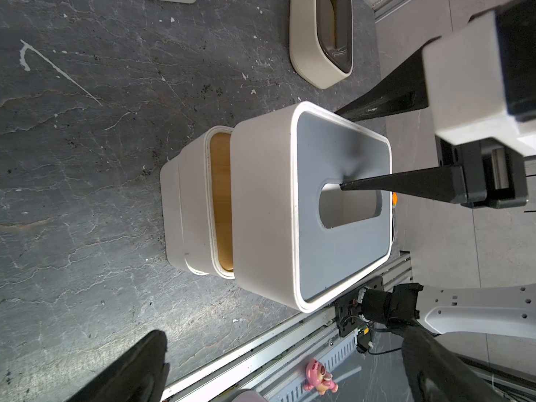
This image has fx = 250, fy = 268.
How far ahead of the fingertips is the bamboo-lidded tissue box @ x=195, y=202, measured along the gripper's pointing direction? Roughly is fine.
Approx. 13 cm.

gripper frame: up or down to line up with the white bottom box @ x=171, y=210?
Move the gripper down.

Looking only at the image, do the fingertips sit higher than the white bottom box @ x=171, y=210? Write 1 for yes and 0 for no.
0.

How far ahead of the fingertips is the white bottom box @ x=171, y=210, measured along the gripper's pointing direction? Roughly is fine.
Approx. 17 cm.

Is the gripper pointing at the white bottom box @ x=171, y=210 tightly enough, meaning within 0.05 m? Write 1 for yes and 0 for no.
0

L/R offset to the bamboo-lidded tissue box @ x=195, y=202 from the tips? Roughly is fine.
It comes to 8 cm left.

